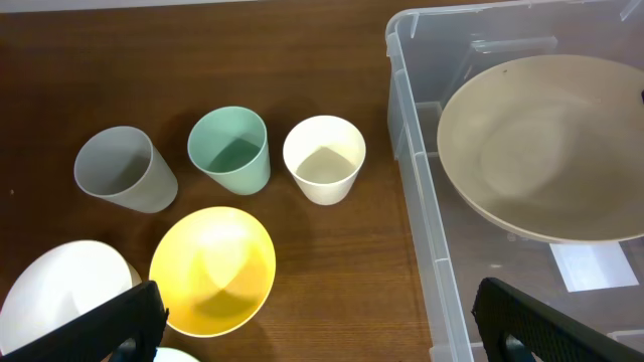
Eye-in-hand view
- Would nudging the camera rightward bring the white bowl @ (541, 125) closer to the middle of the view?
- yes
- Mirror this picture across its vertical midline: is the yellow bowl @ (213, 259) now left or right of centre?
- right
